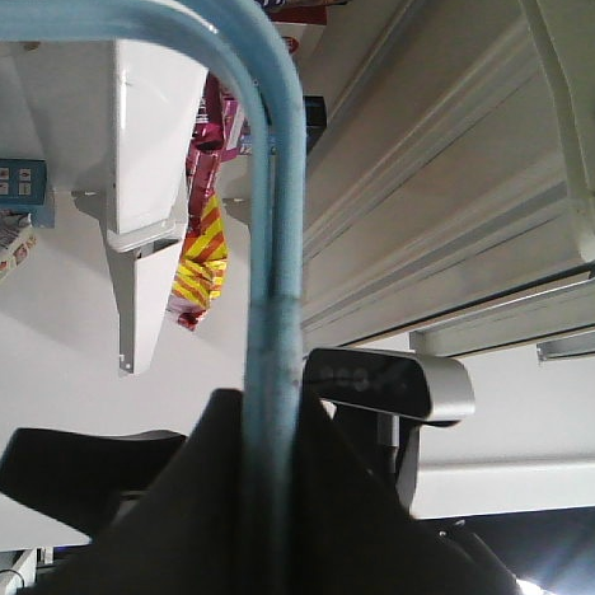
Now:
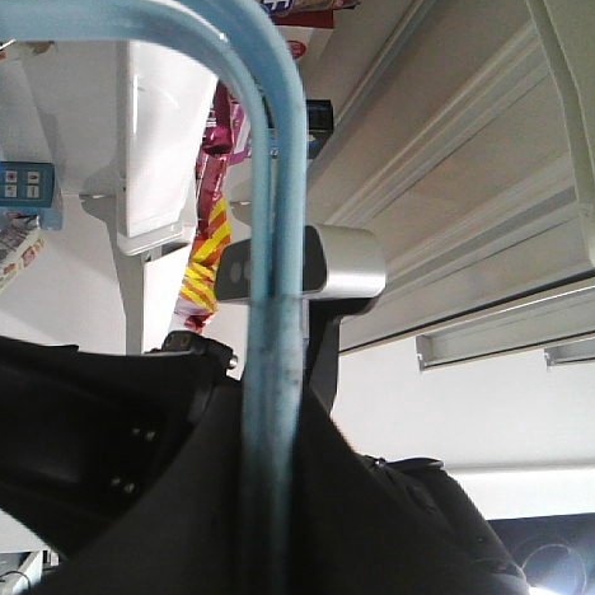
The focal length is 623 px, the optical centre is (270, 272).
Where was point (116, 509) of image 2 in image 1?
moved
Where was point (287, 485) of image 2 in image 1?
on the gripper
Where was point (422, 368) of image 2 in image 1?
hidden
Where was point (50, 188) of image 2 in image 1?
[42, 185]
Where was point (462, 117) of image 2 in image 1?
[454, 113]
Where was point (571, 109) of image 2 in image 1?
[562, 105]
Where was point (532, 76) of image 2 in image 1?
[523, 72]
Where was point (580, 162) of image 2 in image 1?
[571, 157]
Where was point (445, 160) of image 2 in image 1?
[437, 157]
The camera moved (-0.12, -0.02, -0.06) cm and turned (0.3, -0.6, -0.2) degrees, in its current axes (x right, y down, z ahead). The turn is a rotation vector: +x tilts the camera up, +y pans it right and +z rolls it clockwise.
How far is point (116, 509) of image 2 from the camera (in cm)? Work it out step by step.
In image 1: it moved, so can't triangulate
Depth by eye ≈ 15.1 cm
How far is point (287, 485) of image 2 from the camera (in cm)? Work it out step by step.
In image 1: it moves with the camera, so can't triangulate
Depth by eye ≈ 10.0 cm
